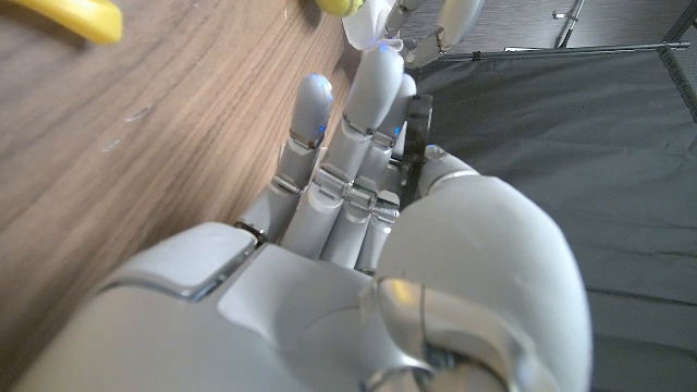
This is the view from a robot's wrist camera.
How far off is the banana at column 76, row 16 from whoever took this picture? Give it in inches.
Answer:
Around 3.1 inches.
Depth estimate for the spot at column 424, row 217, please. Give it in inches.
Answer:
Around 2.6 inches.
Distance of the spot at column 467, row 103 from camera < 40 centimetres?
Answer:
Nope.
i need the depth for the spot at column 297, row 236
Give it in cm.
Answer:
Around 9.8 centimetres.
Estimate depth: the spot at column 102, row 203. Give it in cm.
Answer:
Around 10.1 centimetres.
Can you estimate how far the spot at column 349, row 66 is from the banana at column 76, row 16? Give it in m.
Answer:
Around 0.331 metres.
